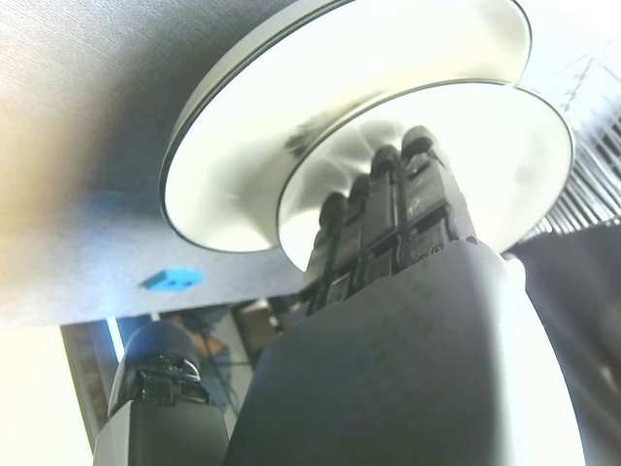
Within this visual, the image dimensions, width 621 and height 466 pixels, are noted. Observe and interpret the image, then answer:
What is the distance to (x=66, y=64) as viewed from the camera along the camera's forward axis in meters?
0.093

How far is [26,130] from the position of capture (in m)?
0.106

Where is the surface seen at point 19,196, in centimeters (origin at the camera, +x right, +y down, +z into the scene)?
(-13.1, -2.2, 13.1)

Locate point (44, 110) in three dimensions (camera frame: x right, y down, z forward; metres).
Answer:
(-0.095, -0.045, 0.102)

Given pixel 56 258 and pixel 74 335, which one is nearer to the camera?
pixel 56 258

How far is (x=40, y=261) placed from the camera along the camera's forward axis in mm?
178

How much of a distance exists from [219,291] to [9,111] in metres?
0.305

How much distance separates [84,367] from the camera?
1.460ft

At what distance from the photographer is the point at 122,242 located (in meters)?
0.197

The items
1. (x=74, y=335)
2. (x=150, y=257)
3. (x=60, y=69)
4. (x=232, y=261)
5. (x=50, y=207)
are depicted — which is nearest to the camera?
(x=60, y=69)

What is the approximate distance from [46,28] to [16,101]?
29 mm

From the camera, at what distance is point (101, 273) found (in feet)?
0.719

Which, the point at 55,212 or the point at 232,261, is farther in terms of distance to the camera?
the point at 232,261

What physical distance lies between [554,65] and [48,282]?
0.380 metres

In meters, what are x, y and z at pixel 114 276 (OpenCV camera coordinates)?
(-0.159, 0.021, 0.233)

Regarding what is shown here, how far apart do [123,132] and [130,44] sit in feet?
0.128

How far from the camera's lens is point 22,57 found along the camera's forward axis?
86 millimetres

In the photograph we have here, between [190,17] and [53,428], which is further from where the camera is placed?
[53,428]

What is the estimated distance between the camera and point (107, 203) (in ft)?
0.521

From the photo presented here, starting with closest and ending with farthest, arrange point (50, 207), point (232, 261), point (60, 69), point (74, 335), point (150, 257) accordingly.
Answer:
point (60, 69), point (50, 207), point (150, 257), point (232, 261), point (74, 335)

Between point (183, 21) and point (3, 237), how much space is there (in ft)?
0.451

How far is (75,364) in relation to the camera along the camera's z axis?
435 mm

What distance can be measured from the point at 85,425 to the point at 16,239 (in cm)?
39.3
